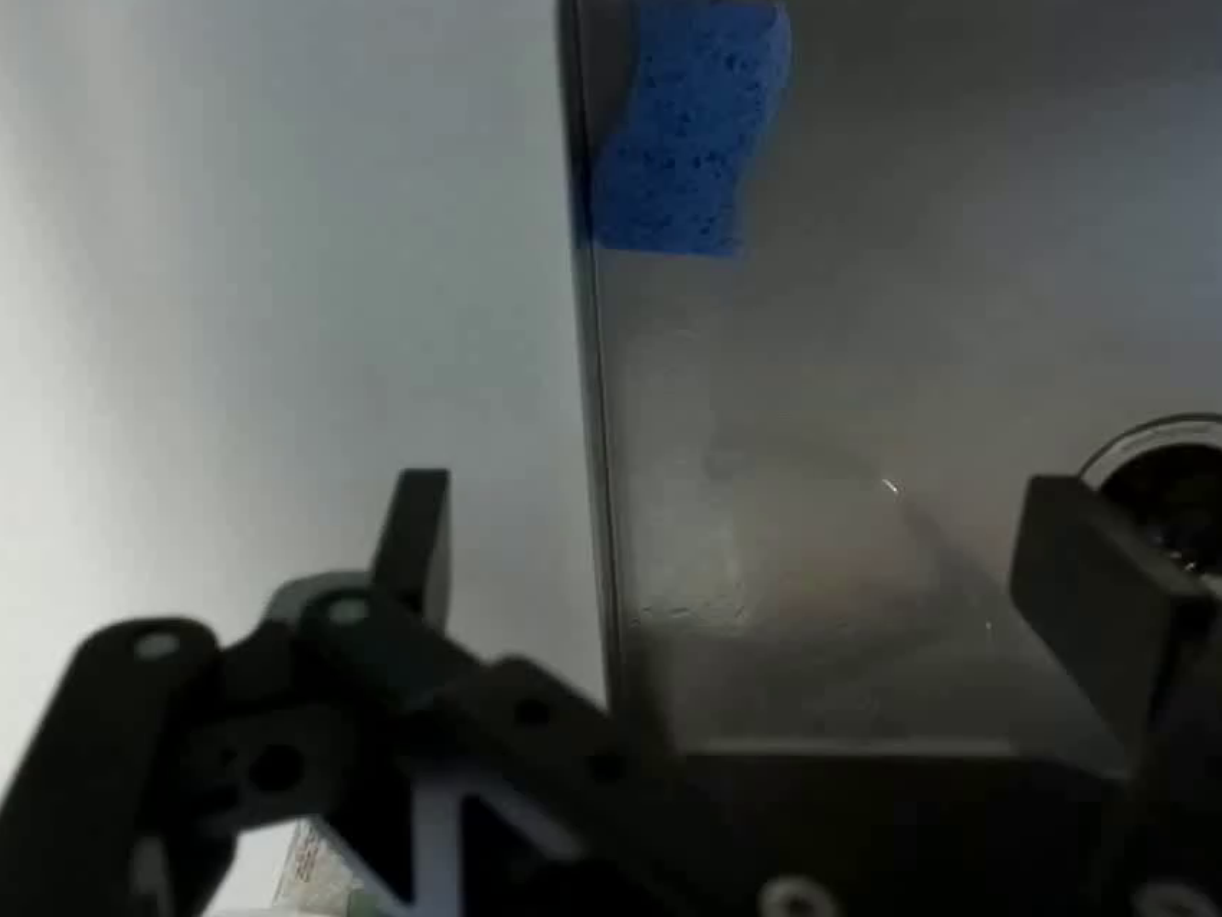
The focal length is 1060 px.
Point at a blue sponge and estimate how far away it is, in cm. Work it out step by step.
Location: (714, 41)
Opposite edges: (624, 108), (757, 141)
Size in pixels = √((757 - 624)² + (141 - 108)²) = 137 px
True size ≈ 4.1 cm
Distance = focal length · true size / size in pixels = 1060 · 4.1 / 137 = 31.7 cm
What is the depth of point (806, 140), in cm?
32.1
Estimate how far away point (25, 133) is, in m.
0.349
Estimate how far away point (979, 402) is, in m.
0.341
